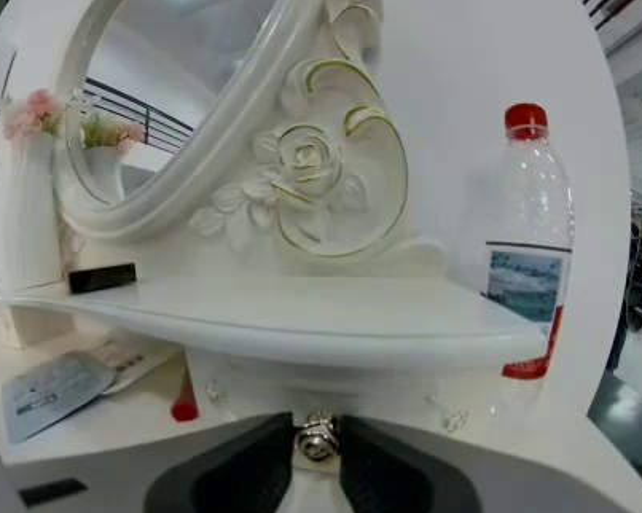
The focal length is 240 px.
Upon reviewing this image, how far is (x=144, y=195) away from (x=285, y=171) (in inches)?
6.57

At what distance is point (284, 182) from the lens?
20.1 cm

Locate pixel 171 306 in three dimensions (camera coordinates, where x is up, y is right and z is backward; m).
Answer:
(-0.026, -0.086, -0.123)

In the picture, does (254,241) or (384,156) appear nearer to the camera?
(384,156)

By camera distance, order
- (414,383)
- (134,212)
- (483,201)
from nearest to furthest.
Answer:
(414,383) < (483,201) < (134,212)

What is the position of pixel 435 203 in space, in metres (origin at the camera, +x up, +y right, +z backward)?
(0.046, 0.092, -0.186)

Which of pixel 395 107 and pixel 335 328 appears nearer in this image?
pixel 335 328

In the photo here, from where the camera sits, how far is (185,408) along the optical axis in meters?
0.136

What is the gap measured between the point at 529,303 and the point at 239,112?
26.9cm

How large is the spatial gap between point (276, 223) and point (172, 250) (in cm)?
13.1

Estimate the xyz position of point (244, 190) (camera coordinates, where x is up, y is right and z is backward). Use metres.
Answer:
(0.063, -0.070, -0.221)

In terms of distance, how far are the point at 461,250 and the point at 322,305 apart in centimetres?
13.6

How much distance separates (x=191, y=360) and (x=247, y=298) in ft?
0.160

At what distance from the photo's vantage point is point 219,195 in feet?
0.749

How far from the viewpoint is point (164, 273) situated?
253 mm

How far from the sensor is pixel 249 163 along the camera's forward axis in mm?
217

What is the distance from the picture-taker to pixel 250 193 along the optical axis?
0.218 meters

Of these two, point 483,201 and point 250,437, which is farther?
point 483,201

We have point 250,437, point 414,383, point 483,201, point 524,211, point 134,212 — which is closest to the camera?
point 250,437

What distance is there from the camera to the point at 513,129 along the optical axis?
13.8 cm

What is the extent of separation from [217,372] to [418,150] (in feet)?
0.710

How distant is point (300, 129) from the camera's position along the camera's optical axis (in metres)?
0.198

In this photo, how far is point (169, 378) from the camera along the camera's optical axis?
7.23 inches
